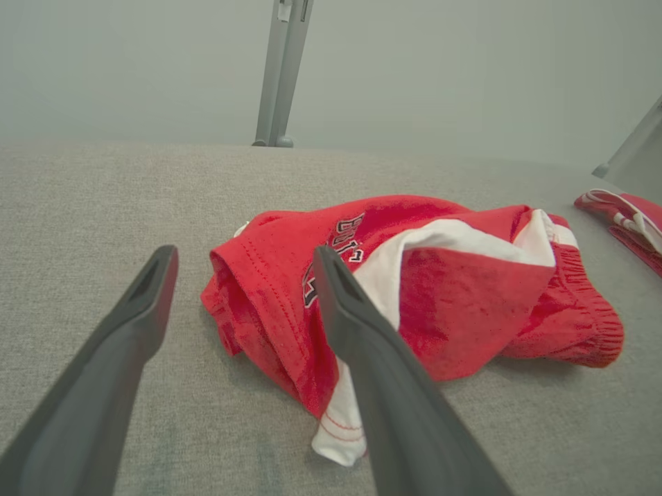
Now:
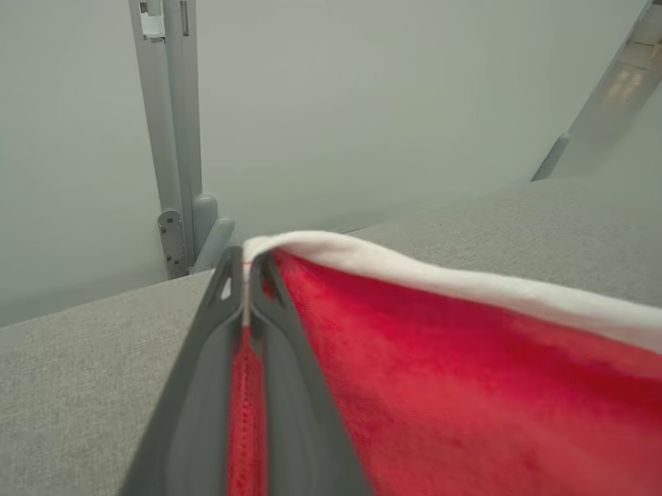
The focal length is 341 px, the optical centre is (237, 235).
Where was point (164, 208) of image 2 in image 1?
[257, 139]
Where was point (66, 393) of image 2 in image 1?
[222, 153]
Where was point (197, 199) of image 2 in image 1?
[281, 138]
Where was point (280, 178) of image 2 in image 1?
[344, 130]
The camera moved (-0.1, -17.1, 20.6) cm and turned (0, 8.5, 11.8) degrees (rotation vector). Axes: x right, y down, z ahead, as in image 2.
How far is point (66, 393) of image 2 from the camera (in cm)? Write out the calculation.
Same point in image 1: (222, 153)
Lens distortion: small
Without the rotation = (222, 153) rotated by (0, -8.5, -11.8) degrees = (154, 161)
Parallax in y = 161 - 393 = -232 px
Pixels from centre = 161 - 235 = -74 px
Depth = (focal length * move down - pixels from centre * move ahead) / parallax = (341 * (-17.1) - (-74) * 20.6) / (-232) = (-5831.1 - (-1524.4)) / (-232) = -4306.7 / (-232) = 18.6 cm
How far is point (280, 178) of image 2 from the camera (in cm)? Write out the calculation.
Same point in image 1: (344, 130)
Lens distortion: small
Without the rotation = (344, 130) rotated by (0, -8.5, -11.8) degrees = (268, 119)
Parallax in y = 119 - 178 = -59 px
Pixels from centre = 119 - 235 = -116 px
Depth = (focal length * move down - pixels from centre * move ahead) / parallax = (341 * (-17.1) - (-116) * 20.6) / (-59) = (-5831.1 - (-2389.6)) / (-59) = -3441.5 / (-59) = 58.3 cm
